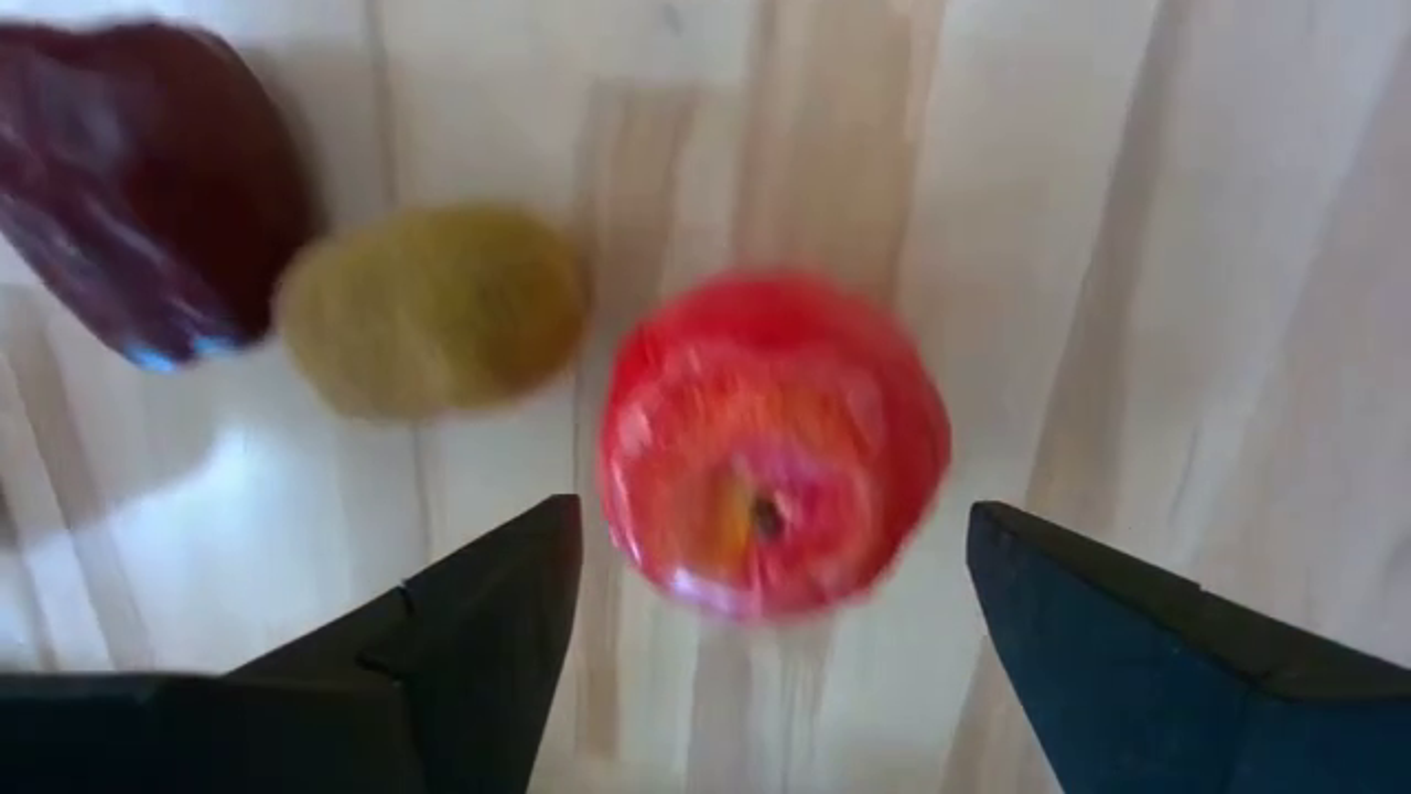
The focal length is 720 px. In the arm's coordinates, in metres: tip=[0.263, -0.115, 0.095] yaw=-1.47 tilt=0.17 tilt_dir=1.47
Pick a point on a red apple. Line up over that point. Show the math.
Red apple: at (772, 444)
Spot straight below the gripper: (788, 465)
Error right in the image ≈ -0.003 m
Error up in the image ≈ 0.004 m
Image right, in the arm's axes = (cos(yaw), sin(yaw)) = (cos(-1.47), sin(-1.47)) = (0.101, -0.995)
Image up, in the arm's axes = (-sin(yaw), cos(yaw)) = (0.995, 0.101)
Move = error right · image right + error up · image up = -0.003 · (0.101, -0.995) + 0.004 · (0.995, 0.101) = (0.004, 0.003) m
Target = tip + move = (0.263, -0.115) + (0.004, 0.003) = (0.267, -0.112) m
Length of the move = √(0.004² + 0.003²) = 0.005 m
Lined up before the move (within 0.02 m)? 0.005 < 0.02, so yes
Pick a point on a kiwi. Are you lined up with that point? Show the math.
Kiwi: at (431, 312)
Spot straight below the gripper: (788, 465)
Error right in the image ≈ -0.080 m
Error up in the image ≈ 0.023 m
Image right, in the arm's axes = (cos(yaw), sin(yaw)) = (cos(-1.47), sin(-1.47)) = (0.101, -0.995)
Image up, in the arm's axes = (-sin(yaw), cos(yaw)) = (0.995, 0.101)
Move = error right · image right + error up · image up = -0.080 · (0.101, -0.995) + 0.023 · (0.995, 0.101) = (0.015, 0.082) m
Target = tip + move = (0.263, -0.115) + (0.015, 0.082) = (0.278, -0.033) m
Length of the move = √(0.015² + 0.082²) = 0.083 m
Lined up (within 0.02 m)? 0.083 ≥ 0.02, so no
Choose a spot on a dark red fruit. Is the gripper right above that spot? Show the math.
Dark red fruit: at (144, 186)
Spot straight below the gripper: (788, 465)
Error right in the image ≈ -0.146 m
Error up in the image ≈ 0.051 m
Image right, in the arm's axes = (cos(yaw), sin(yaw)) = (cos(-1.47), sin(-1.47)) = (0.101, -0.995)
Image up, in the arm's axes = (-sin(yaw), cos(yaw)) = (0.995, 0.101)
Move = error right · image right + error up · image up = -0.146 · (0.101, -0.995) + 0.051 · (0.995, 0.101) = (0.036, 0.150) m
Target = tip + move = (0.263, -0.115) + (0.036, 0.150) = (0.299, 0.035) m
Length of the move = √(0.036² + 0.150²) = 0.154 m
Lined up (within 0.02 m)? 0.154 ≥ 0.02, so no
